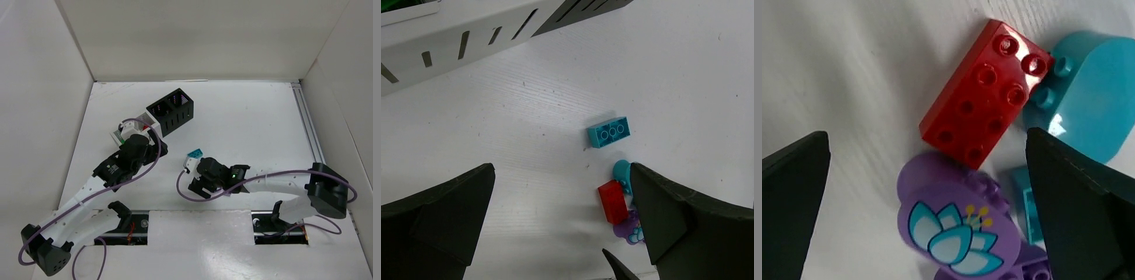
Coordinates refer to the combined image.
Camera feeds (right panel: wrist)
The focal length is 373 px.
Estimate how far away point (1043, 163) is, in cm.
12.2
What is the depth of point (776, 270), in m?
0.101
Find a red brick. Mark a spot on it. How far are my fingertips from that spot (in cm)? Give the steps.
Where the fingertips would meet: at (927, 137), depth ≈ 14.9 cm
Red brick: at (985, 96), depth ≈ 16.6 cm
Forward = object depth - fingertip depth = 16.6 - 14.9 = 1.7 cm
Right of the fingertips ≈ 2.5 cm
Down from the fingertips ≈ -1.6 cm
Distance = √(forward² + right² + down²) = √(1.7² + 2.5² + (-1.6)²) = 3.4 cm
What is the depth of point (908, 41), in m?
0.176
